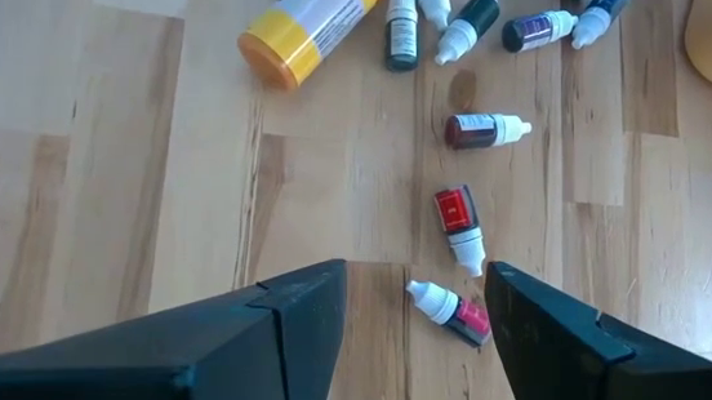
To be level with the white cap at x=435, y=300, the gripper must still advance 8.6 cm.
To be level with the bottle at x=479, y=16, the gripper must still advance 16.5 cm.
Relative to the gripper, the bottle at x=479, y=16 is on the right.
Relative to my fingers, the white cap at x=435, y=300 is on my right.
In the gripper's camera frame, the direction toward the bottle at x=479, y=16 is up.
